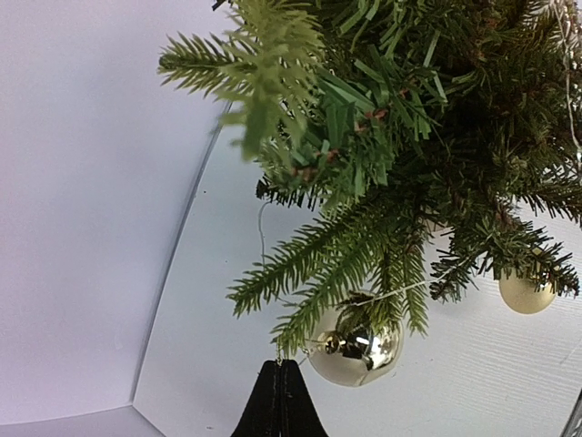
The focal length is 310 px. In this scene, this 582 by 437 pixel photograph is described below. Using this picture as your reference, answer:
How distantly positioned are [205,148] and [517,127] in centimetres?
57.3

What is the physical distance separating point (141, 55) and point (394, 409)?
64.0 centimetres

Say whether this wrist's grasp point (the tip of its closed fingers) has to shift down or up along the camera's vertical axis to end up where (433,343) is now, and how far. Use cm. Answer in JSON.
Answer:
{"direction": "down", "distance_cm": 11.4}

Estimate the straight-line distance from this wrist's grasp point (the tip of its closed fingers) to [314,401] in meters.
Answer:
0.37

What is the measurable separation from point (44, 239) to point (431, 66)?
0.48 m

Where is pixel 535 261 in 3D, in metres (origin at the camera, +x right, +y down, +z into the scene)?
(0.170, 0.032, 0.159)

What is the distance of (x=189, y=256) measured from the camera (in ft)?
1.78

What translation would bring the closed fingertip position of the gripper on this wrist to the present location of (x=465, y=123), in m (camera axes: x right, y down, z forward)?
(0.066, -0.085, 0.003)

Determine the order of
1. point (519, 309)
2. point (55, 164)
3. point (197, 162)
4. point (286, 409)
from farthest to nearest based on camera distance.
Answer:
point (197, 162) → point (55, 164) → point (519, 309) → point (286, 409)

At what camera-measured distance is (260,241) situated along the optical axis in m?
0.49

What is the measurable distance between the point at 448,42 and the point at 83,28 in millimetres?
457

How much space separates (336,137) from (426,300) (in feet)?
1.17

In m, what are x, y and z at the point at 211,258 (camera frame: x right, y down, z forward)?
(-0.123, 0.077, 0.520)

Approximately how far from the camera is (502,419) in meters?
0.27

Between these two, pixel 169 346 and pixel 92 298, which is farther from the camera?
pixel 169 346

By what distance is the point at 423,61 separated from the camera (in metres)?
0.09

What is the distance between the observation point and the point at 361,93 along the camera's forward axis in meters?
0.08

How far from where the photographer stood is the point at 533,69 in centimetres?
7.2

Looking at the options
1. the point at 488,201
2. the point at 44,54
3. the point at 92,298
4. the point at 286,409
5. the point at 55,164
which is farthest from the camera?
the point at 92,298

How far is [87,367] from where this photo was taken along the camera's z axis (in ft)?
1.43

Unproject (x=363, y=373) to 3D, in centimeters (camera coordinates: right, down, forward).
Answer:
(4.2, 8.4, 14.4)

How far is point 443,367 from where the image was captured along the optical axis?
0.33 m

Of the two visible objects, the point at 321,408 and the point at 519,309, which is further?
the point at 321,408

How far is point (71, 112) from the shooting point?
34.8 cm

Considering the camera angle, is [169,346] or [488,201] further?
[169,346]

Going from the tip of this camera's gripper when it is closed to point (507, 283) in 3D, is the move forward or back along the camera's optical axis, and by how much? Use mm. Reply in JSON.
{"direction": "forward", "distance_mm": 112}

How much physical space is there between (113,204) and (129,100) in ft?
0.55
